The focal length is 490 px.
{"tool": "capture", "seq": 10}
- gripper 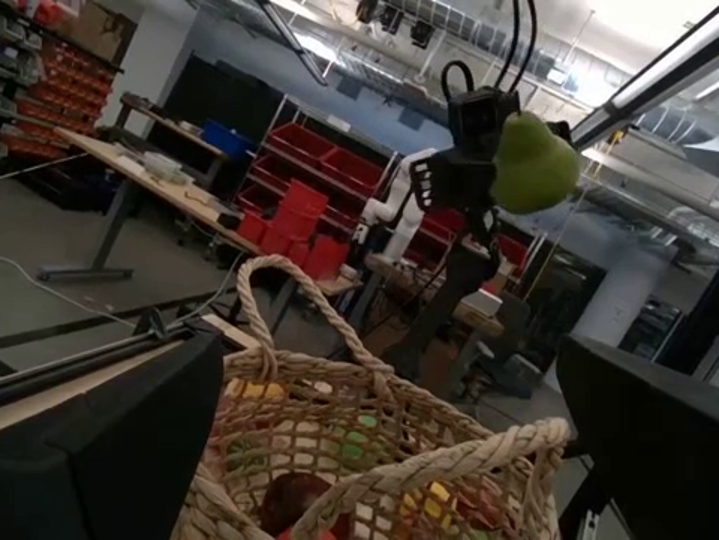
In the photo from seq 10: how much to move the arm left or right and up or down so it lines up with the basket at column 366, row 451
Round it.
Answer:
Left: 0.00 metres / down: 0.25 metres.
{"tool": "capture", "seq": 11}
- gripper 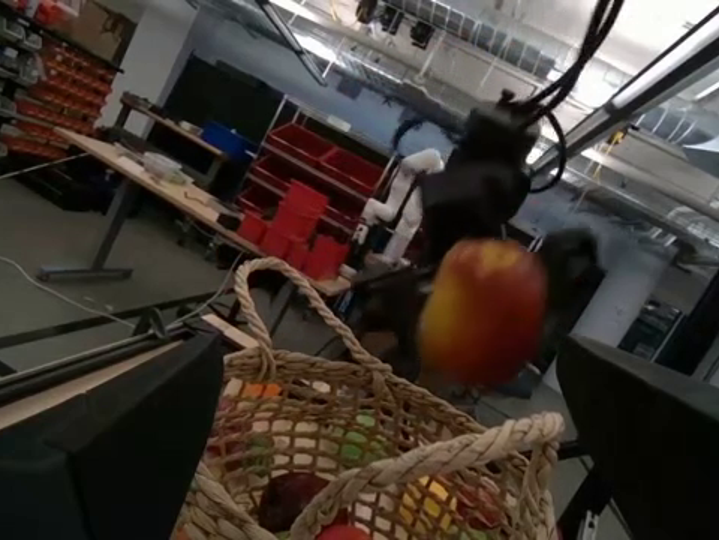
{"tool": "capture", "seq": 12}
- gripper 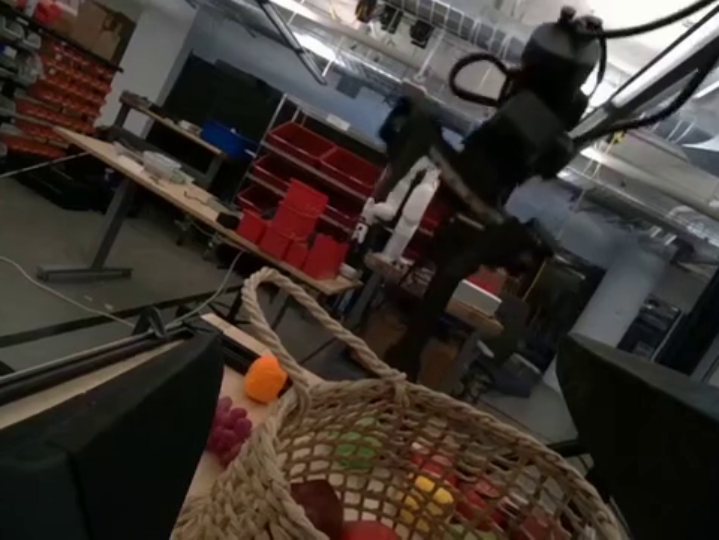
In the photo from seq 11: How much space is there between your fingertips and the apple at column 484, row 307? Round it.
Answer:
0.18 metres.
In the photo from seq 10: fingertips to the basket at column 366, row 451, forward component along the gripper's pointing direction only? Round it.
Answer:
0.27 metres.
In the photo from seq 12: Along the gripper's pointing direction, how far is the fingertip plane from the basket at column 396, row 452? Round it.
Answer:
0.28 metres.
